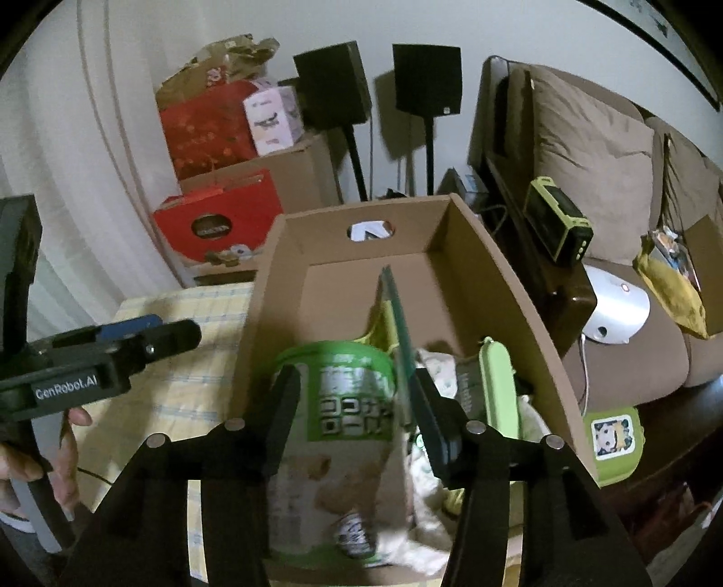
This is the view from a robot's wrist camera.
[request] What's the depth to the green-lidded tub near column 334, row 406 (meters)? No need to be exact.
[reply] 0.16 m
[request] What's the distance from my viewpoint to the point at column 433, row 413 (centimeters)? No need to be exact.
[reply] 8 cm
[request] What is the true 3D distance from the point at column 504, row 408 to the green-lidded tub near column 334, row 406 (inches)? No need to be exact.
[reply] 5 in
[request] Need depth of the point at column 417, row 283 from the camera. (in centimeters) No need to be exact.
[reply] 35 cm
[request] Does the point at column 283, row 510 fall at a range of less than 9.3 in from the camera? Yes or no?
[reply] yes
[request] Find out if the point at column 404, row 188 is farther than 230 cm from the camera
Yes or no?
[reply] no
